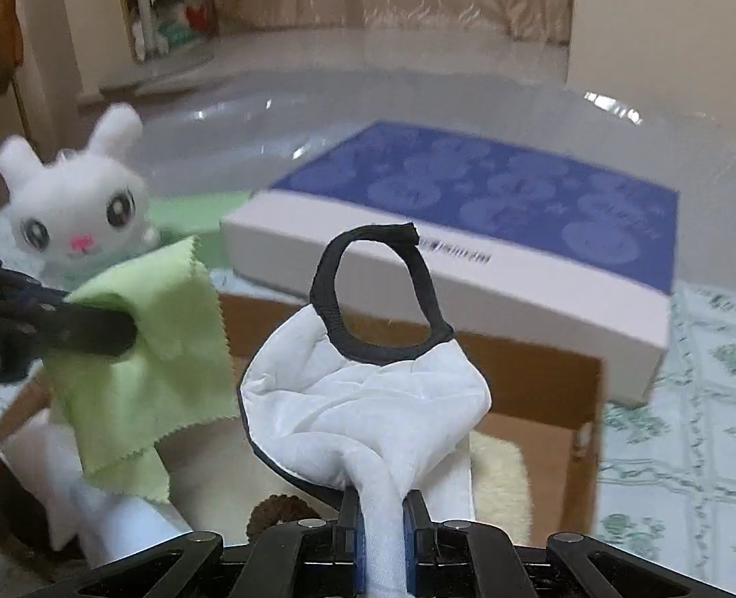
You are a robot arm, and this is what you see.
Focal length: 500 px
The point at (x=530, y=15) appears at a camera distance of 145 cm.
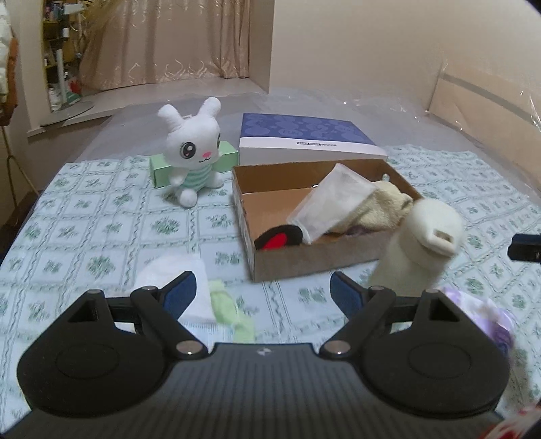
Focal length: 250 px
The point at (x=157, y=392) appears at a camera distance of 4 cm.
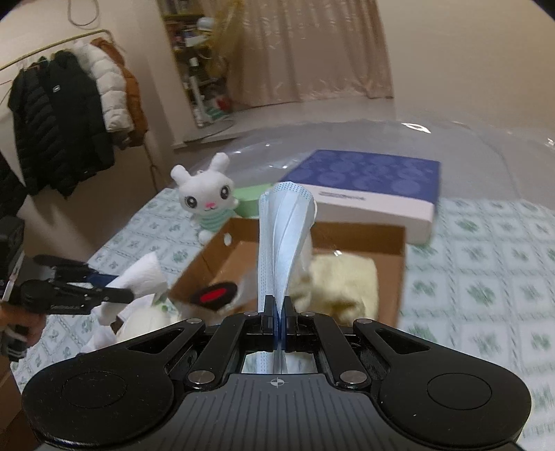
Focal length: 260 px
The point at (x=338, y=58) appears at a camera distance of 150 cm.
